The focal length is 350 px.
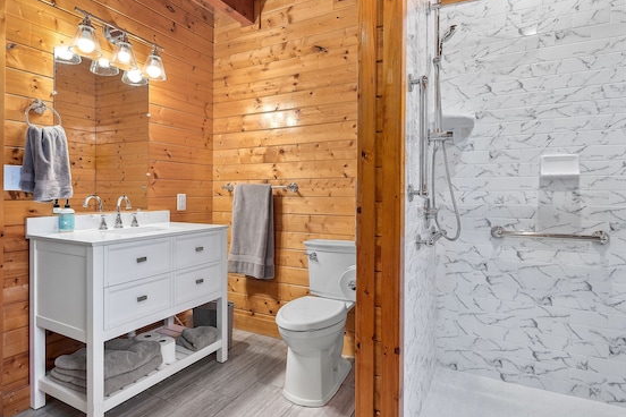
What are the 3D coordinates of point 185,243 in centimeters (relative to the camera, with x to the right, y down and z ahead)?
(-76, 20, 206)

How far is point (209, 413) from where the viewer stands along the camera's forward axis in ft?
5.89

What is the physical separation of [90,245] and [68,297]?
334mm

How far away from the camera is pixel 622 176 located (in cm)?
192

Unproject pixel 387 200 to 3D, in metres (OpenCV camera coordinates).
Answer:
(0.26, -0.03, 1.26)

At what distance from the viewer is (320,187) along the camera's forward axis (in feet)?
8.36

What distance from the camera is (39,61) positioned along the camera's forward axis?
1804 mm

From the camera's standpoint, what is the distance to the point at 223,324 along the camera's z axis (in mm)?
2349

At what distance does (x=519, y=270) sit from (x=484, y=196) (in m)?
0.48

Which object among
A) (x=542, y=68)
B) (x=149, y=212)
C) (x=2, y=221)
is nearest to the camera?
(x=2, y=221)

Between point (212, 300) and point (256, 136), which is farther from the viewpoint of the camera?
point (256, 136)

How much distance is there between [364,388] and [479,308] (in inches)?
50.7

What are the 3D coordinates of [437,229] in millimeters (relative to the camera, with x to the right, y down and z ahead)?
(770, 128, 2213)

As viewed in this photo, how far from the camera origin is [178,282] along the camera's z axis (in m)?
2.01

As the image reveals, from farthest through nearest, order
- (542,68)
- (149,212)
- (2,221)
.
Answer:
(149,212) > (542,68) > (2,221)

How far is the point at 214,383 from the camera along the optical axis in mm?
2072

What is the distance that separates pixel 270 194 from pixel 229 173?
52cm

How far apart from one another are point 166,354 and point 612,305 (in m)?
2.47

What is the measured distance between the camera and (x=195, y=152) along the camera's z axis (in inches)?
112

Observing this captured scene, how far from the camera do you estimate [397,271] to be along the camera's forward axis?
126cm

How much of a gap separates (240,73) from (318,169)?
1.09 m

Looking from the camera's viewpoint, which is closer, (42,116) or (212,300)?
(42,116)

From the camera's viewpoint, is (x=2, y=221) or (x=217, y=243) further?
(x=217, y=243)
